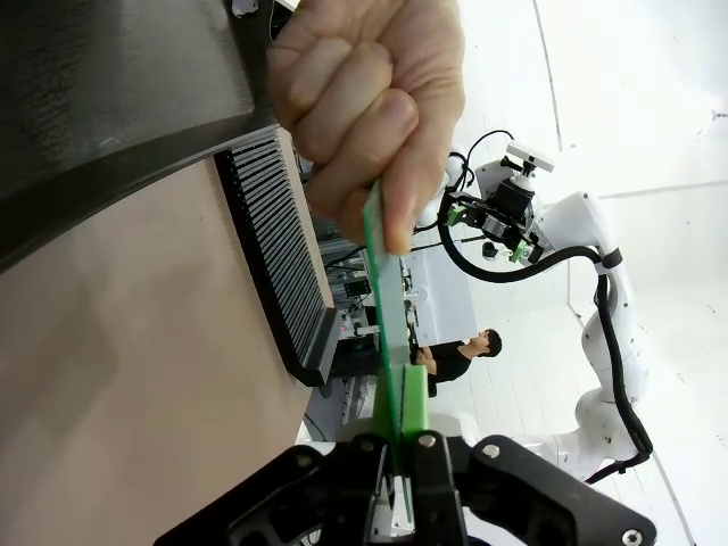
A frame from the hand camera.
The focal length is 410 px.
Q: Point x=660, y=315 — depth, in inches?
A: 152.4 inches.
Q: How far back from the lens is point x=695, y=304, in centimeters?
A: 382.5 centimeters.
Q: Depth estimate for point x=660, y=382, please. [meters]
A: 3.147 meters.
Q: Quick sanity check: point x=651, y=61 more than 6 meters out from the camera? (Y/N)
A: N.
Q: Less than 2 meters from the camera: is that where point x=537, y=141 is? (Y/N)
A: N.
